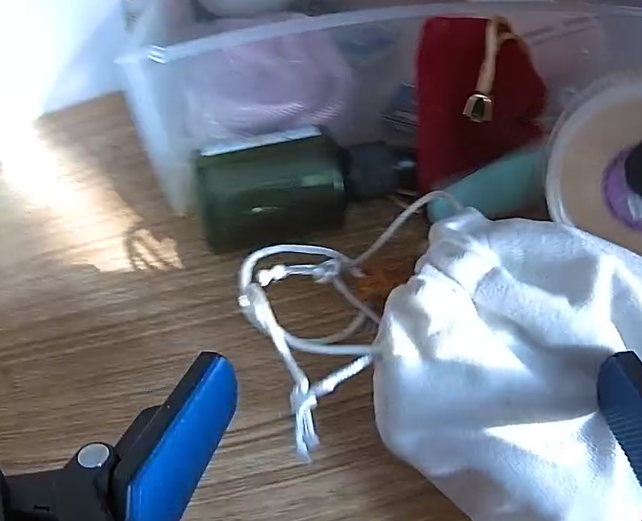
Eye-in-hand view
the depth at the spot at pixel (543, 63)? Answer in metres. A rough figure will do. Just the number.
0.18
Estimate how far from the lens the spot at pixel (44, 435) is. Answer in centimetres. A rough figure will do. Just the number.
14
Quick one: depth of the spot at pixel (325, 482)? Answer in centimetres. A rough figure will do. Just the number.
13
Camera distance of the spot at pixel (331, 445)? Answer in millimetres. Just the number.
137
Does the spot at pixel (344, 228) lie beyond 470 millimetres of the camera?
no
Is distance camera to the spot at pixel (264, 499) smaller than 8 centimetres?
no
